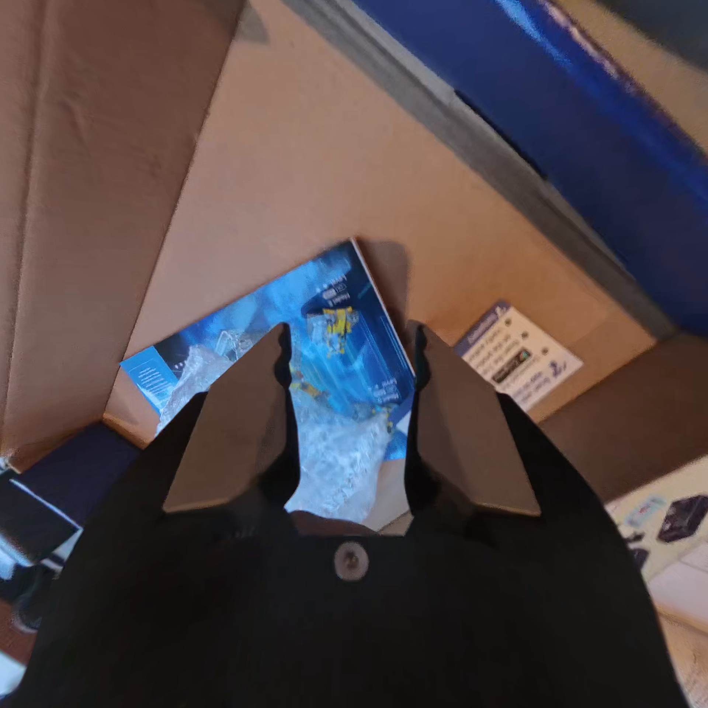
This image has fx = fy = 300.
Camera-to-cardboard box seen at (306, 153) range?
Answer: 0.132 m
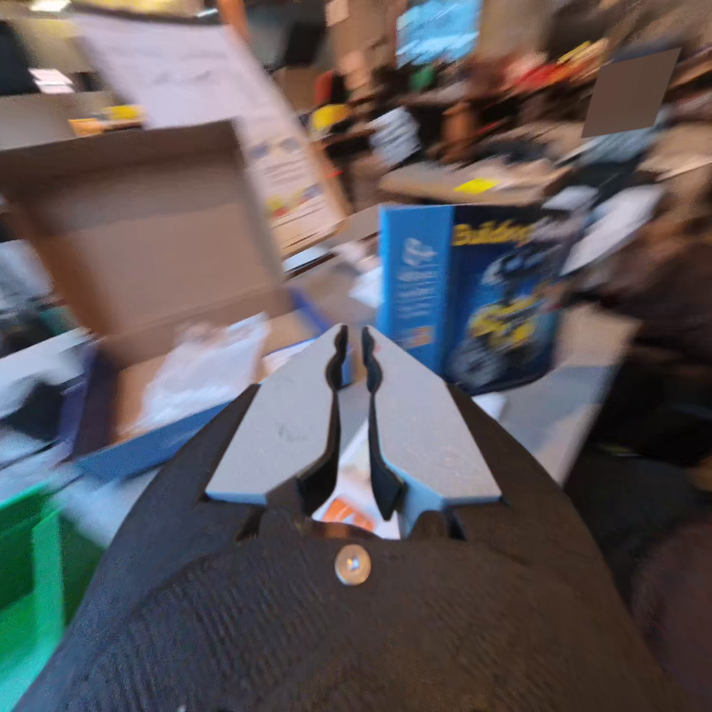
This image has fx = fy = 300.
Camera-to-blue sleeve seen at (462, 293) range?
Answer: 0.176 m
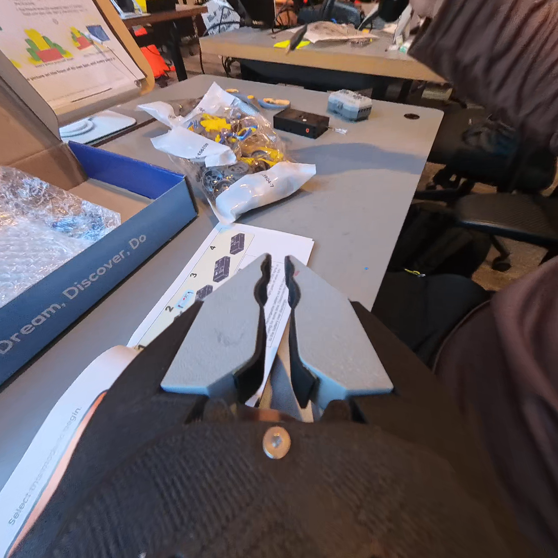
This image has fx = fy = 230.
Camera-to-grey block seen at (349, 104) range?
Answer: 0.510 m
